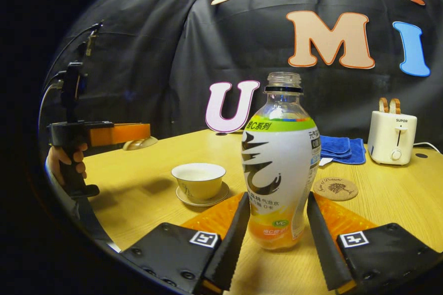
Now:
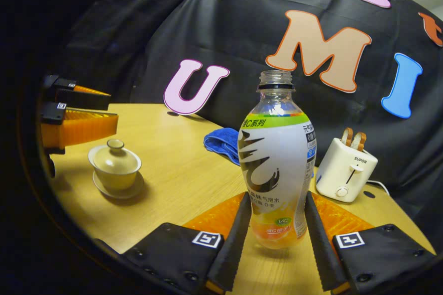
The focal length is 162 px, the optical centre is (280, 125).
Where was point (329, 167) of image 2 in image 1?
[377, 136]
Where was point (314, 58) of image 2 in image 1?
[328, 48]
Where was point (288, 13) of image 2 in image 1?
[288, 16]
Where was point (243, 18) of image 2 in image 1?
[250, 32]
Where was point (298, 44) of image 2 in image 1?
[310, 40]
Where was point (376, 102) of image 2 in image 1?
[397, 69]
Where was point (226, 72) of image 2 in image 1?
[257, 84]
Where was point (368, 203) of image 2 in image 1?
[423, 163]
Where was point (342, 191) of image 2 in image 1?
[396, 154]
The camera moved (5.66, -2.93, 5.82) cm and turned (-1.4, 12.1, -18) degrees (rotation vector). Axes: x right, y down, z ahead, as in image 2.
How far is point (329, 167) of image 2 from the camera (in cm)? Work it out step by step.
Match in image 1: (377, 136)
Lens distortion: too large to triangulate
Depth by eye ≈ 40.4 cm
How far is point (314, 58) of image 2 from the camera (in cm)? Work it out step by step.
Match in image 1: (328, 48)
Lens distortion: too large to triangulate
Depth by eye ≈ 60.7 cm
